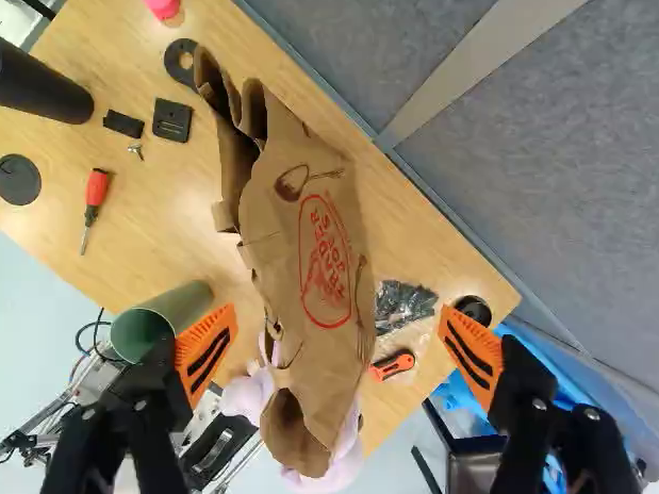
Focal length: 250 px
**Question:** Please tell me the depth of the point at column 429, row 169 as seen from the camera.
(A) 0.798m
(B) 0.322m
(C) 0.507m
(D) 0.205m
**Answer:** (C)

**Question:** Check which of the point at column 495, row 371 and the point at column 63, row 284 is farther from the camera.
(A) the point at column 495, row 371
(B) the point at column 63, row 284
**Answer:** (B)

**Question:** Kindly provide the distance between the point at column 555, row 351 and the bag at column 316, row 236.
(A) 2.326m
(B) 1.198m
(C) 8.764m
(D) 4.515m
**Answer:** (B)

**Question:** What's the depth to the bag at column 316, row 236?
(A) 0.344m
(B) 0.582m
**Answer:** (A)

**Question:** Distance, the point at column 446, row 92 to the point at column 429, row 169?
(A) 0.128m
(B) 0.341m
(C) 0.209m
(D) 0.078m
**Answer:** (C)

**Question:** Need depth of the point at column 278, row 176 from the camera.
(A) 0.024m
(B) 0.241m
(C) 0.052m
(D) 0.113m
**Answer:** (B)

**Question:** In this photo, does the point at column 211, row 284 lie less than 1m from the point the shot was taken from?
(A) Yes
(B) No
**Answer:** (A)

**Question:** please estimate depth for the point at column 446, row 92
(A) 0.220m
(B) 0.435m
(C) 0.310m
**Answer:** (C)

